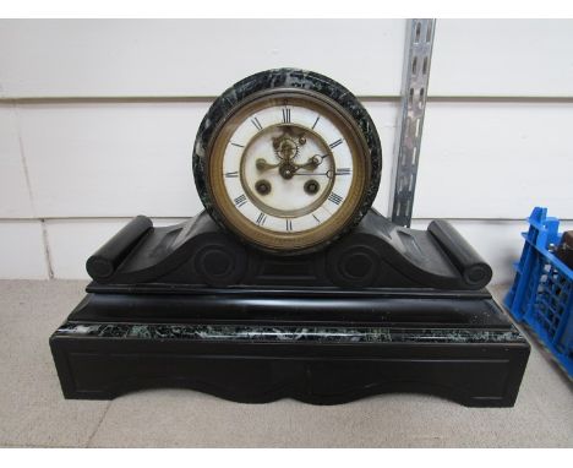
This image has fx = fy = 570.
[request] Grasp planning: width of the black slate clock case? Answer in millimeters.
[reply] 444
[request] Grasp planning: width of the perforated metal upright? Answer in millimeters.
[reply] 28
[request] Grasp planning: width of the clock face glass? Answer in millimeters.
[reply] 154
